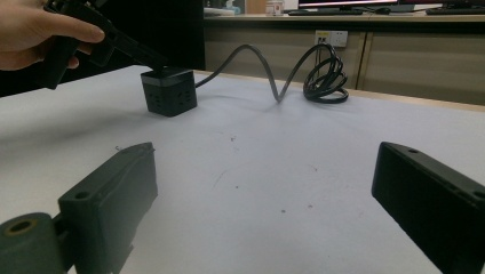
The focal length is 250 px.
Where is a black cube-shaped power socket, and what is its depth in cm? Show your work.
Position in the image: (168, 83)
Opposite edges: (146, 96), (194, 86)
Apparent span = sqrt((194 - 146)**2 + (96 - 86)**2) = 49 px
Physical span ~ 7.1 cm
Depth = focal length * physical span / apparent span = 250 * 7.1 / 49 = 36.2 cm
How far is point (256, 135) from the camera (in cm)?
29.7
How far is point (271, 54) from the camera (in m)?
1.546
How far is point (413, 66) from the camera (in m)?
1.264
